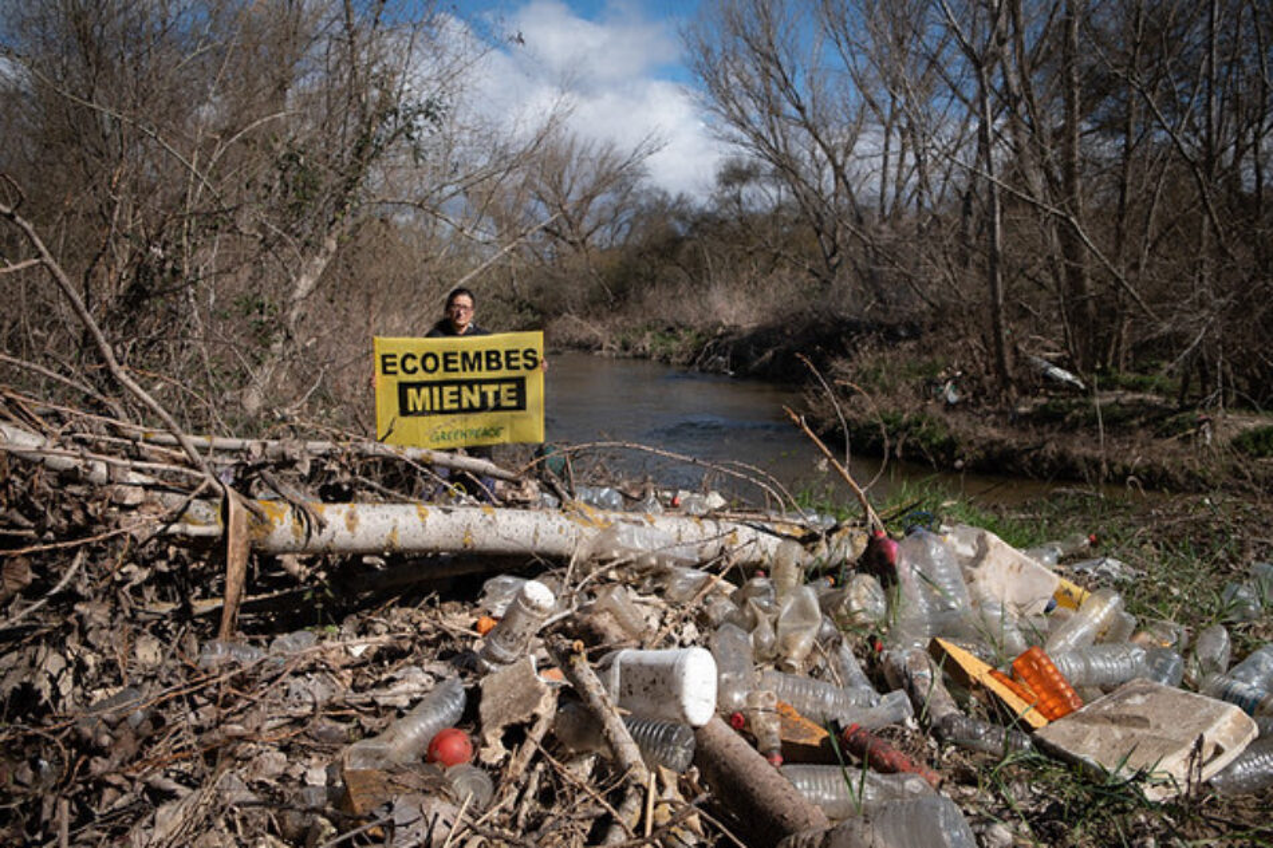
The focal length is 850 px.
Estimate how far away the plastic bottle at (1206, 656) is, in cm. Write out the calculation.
Edge pixels: (1218, 624), (1197, 687)
Real span ≈ 27.4 cm
Span in the image = √((1218 - 1197)² + (687 - 624)²) = 66 px
Distance from the camera = focal length · real span / span in the image = 850 · 27.4 / 66 = 352.9 cm
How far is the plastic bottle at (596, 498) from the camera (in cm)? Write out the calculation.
Edge pixels: (575, 495), (623, 501)
Real span ≈ 30.2 cm
Span in the image = √((623 - 575)² + (501 - 495)²) = 48 px
Distance from the camera = focal length · real span / span in the image = 850 · 30.2 / 48 = 534.8 cm
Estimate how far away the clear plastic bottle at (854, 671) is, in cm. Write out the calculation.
Edge pixels: (834, 640), (872, 705)
Real span ≈ 27.5 cm
Span in the image = √((872 - 834)² + (705 - 640)²) = 75 px
Distance from the camera = focal length · real span / span in the image = 850 · 27.5 / 75 = 311.7 cm
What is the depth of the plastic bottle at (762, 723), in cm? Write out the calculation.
Edge pixels: (763, 689), (773, 765)
Real span ≈ 23.0 cm
Span in the image = √((773 - 763)² + (765 - 689)²) = 77 px
Distance from the camera = focal length · real span / span in the image = 850 · 23.0 / 77 = 253.9 cm
